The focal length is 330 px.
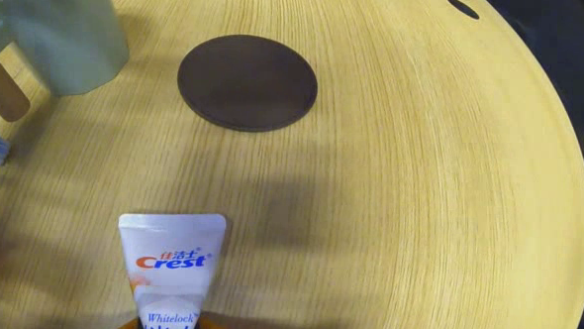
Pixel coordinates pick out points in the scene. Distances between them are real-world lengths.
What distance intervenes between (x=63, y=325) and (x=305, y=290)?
127mm

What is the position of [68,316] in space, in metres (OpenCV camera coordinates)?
(-0.106, 0.089, 0.113)

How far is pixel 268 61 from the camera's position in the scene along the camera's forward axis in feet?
0.668

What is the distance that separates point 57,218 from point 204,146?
95 millimetres

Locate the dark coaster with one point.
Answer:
(247, 83)

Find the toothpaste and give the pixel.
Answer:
[171, 262]

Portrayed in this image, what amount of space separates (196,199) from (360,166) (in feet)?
0.310

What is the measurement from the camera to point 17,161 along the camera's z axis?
5.58 inches

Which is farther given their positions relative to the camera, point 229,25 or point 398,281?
point 229,25

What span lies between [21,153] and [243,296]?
0.168 metres

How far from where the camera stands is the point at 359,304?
5.88 inches

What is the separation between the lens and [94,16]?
0.469ft

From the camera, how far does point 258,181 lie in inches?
6.52

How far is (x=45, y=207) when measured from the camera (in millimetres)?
134

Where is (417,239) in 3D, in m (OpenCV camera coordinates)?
(0.076, 0.044, 0.170)

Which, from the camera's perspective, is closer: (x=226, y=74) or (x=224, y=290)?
(x=224, y=290)

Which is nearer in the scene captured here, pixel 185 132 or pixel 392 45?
pixel 185 132

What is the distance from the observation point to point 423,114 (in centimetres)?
21.0

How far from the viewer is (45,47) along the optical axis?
0.441 feet

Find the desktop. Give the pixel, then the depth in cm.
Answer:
(398, 203), 17.6 cm
